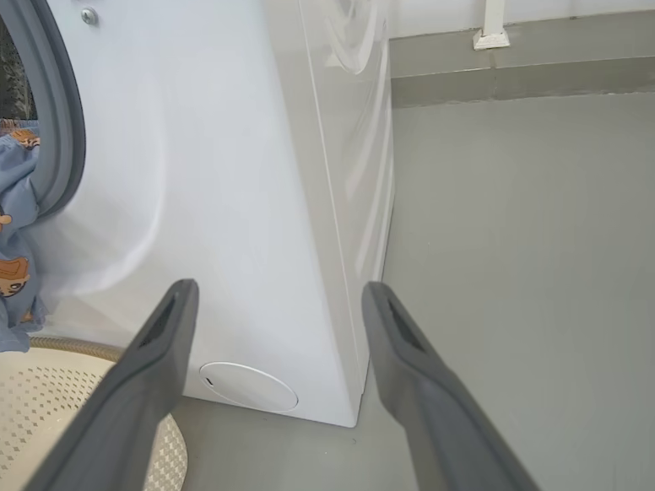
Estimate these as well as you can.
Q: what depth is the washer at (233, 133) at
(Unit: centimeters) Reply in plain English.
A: From the lens, the washer at (233, 133) is about 19.5 centimeters away.
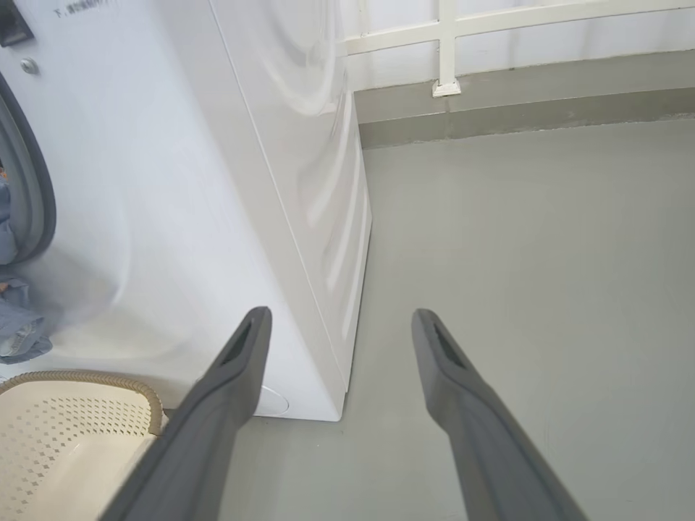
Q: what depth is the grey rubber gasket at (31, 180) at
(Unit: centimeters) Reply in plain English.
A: From the lens, the grey rubber gasket at (31, 180) is about 22.6 centimeters away.
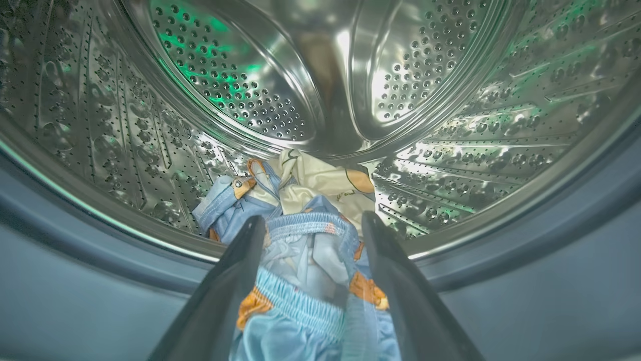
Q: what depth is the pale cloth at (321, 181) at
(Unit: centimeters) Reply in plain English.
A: From the lens, the pale cloth at (321, 181) is about 30.6 centimeters away.
